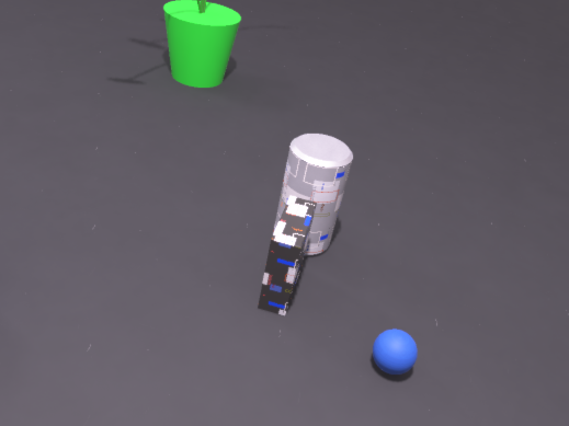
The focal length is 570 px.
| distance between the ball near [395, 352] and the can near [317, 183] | 183 millimetres |
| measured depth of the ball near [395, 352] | 490 millimetres |
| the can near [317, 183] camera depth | 573 millimetres |
